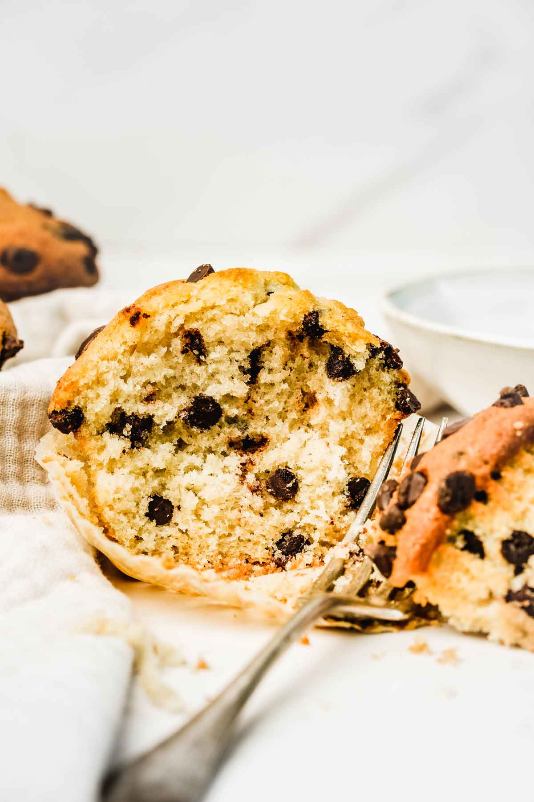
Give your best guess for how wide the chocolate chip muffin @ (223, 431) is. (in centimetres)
7

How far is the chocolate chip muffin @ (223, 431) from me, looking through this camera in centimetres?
23

